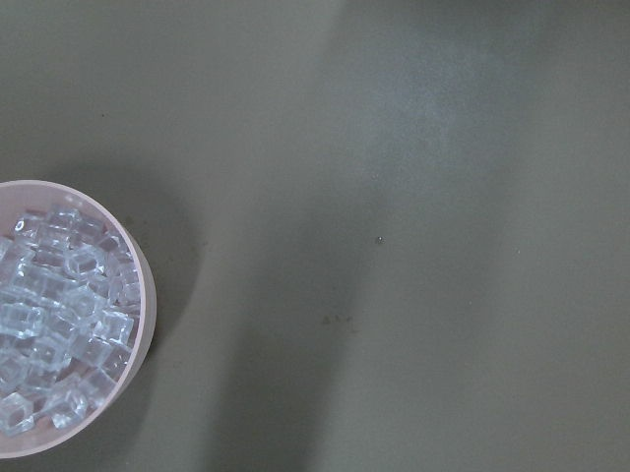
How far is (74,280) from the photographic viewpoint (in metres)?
0.370

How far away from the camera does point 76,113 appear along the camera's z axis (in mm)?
461

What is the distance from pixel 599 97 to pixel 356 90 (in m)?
0.231

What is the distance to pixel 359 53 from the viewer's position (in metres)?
0.454

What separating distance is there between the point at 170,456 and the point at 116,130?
0.313m

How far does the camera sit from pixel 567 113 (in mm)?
431

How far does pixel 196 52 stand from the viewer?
0.465m

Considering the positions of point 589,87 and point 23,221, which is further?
point 589,87

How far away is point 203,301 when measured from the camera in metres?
0.419

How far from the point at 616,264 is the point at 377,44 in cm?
30.3

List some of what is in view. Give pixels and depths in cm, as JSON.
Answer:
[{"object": "ice", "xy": [55, 325], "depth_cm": 35.6}]

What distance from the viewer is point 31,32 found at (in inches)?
18.96

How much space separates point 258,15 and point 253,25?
1.2 centimetres

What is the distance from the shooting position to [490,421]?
387 mm

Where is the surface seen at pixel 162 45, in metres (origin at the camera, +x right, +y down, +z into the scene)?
(-0.158, -0.195, 0.469)

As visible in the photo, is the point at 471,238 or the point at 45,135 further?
the point at 45,135

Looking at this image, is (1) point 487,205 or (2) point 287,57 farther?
(2) point 287,57

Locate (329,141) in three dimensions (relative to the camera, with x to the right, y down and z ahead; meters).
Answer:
(0.013, -0.090, 0.440)
